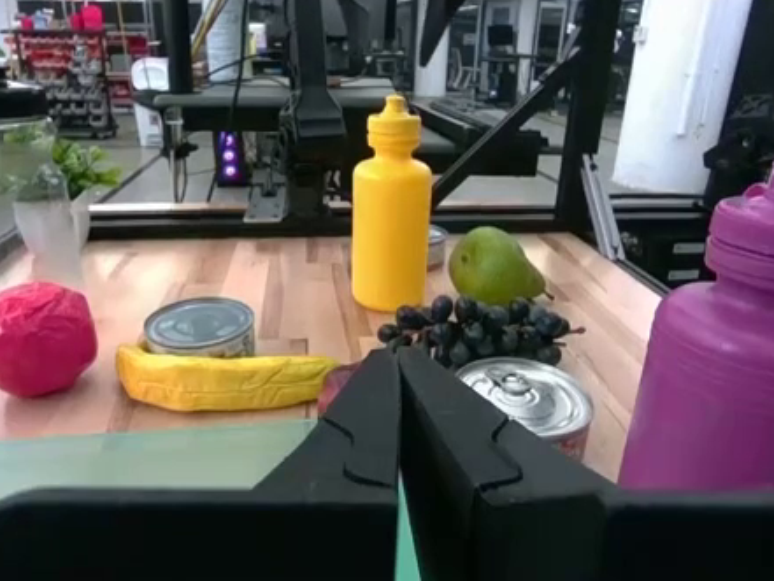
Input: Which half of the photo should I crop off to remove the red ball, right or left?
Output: left
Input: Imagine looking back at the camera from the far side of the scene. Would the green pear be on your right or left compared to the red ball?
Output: left
